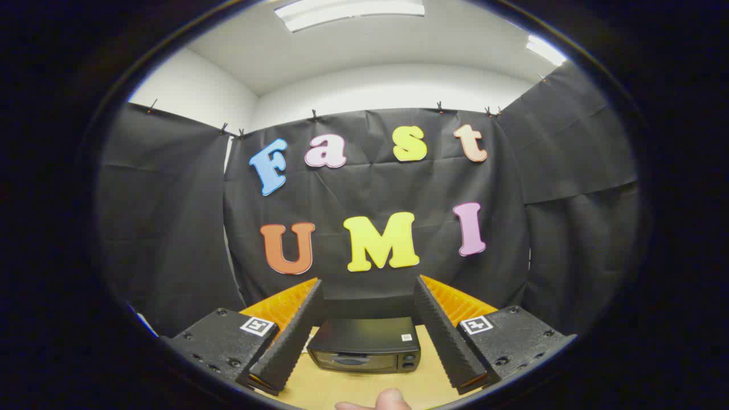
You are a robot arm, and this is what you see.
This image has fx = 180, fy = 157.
Q: Guess how far the spot at x=381, y=320 is from the lens.
[1] 55.8 centimeters [2] 107.0 centimeters
A: 1
Q: Is distance camera to the spot at x=367, y=326 smaller than 30 centimeters?
[1] No [2] Yes
A: 1
Q: What distance separates the spot at x=258, y=162 from the camera?
[1] 95.8 centimeters [2] 162.5 centimeters
A: 1
Q: Distance, the spot at x=265, y=150 to the spot at x=381, y=320?
[1] 245.0 centimeters [2] 172.8 centimeters [3] 121.9 centimeters
A: 3
Q: Is the spot at x=511, y=171 further away from the camera than the spot at x=265, y=150?
[1] Yes [2] No
A: 2
Q: Determine whether the spot at x=376, y=95 is located at a distance greater than 200 centimeters from the camera.
[1] Yes [2] No
A: 2
